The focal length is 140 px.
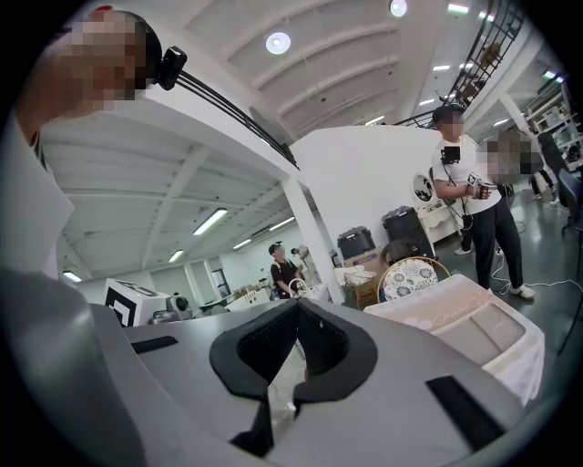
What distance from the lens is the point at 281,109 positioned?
13.459 feet

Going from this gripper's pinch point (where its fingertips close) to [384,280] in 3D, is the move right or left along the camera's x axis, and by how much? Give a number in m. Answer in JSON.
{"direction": "right", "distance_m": 0.679}

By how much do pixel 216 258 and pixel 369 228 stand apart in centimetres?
532.0

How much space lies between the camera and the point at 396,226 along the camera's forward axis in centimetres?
177.7

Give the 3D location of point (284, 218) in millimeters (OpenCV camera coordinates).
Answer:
(-411, -503, 4885)

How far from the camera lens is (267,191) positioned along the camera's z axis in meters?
2.908

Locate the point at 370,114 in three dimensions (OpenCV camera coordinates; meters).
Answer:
(3.653, -5.822, 5.043)

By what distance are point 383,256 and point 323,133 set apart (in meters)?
2.963

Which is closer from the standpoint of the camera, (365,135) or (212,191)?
(212,191)

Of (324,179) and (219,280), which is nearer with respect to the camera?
(324,179)

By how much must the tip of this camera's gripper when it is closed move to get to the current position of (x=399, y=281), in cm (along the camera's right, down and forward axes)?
(76.1, 30.4, 72.9)

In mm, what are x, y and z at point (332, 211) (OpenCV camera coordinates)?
(779, -452, 2837)

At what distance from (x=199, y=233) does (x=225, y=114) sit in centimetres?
236.6

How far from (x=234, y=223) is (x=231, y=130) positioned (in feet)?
9.698

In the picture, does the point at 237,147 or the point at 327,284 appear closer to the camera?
the point at 237,147

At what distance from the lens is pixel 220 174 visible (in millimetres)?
1803

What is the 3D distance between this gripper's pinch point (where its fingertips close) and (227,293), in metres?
6.035

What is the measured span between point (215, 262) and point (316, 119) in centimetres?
735.5

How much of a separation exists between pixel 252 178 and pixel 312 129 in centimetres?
517.2

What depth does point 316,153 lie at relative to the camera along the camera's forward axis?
114.95 inches

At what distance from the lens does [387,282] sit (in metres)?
0.887

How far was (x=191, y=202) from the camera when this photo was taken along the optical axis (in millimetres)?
1787

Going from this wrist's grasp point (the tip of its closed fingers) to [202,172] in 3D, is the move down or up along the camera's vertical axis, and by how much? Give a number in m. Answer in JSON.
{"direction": "up", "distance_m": 0.865}

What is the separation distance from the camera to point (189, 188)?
168.6 cm

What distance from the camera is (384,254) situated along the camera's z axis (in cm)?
173.5

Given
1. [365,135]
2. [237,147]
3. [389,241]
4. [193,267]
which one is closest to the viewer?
[237,147]

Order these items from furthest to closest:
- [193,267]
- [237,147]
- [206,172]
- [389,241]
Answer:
[193,267]
[389,241]
[206,172]
[237,147]
